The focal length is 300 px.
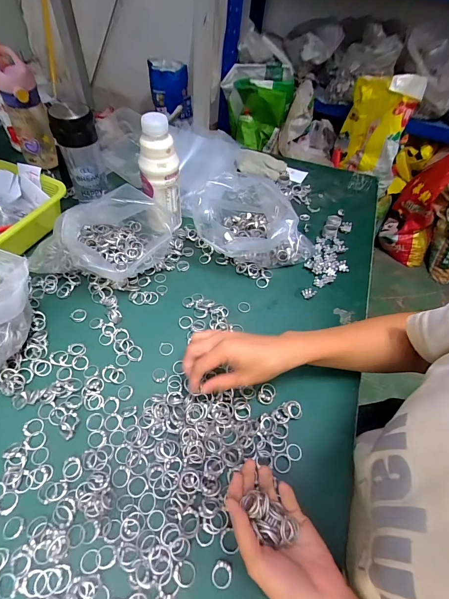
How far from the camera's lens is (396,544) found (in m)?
0.207

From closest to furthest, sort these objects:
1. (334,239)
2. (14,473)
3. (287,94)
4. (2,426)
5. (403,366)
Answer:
(14,473), (2,426), (403,366), (334,239), (287,94)

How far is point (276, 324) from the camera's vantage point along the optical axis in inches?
19.06

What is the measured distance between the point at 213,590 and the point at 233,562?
2.9 cm

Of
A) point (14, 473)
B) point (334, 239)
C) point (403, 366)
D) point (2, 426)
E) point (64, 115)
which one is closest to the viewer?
point (14, 473)

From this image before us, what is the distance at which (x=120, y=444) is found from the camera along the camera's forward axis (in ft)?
1.154

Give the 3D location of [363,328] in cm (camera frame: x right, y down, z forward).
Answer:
(17.9, 3.8, 39.5)

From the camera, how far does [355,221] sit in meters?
0.640

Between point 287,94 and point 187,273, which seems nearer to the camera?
point 187,273

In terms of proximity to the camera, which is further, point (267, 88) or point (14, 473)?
point (267, 88)

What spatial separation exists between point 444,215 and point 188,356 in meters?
1.710

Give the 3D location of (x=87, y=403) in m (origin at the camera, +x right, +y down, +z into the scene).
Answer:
(-0.176, 0.134, 0.377)

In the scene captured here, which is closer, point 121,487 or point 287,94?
point 121,487

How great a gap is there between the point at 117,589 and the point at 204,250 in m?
0.482

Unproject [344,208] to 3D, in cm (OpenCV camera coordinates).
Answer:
(26.3, -19.8, 68.7)

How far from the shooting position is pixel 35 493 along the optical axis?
0.314m

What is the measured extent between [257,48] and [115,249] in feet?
5.152

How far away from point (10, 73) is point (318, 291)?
67.9cm

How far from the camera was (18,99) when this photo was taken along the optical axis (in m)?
0.577

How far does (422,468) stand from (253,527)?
0.156 m

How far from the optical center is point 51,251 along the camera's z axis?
1.711 feet

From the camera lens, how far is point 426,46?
133.0 cm

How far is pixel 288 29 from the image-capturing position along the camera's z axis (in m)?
1.577
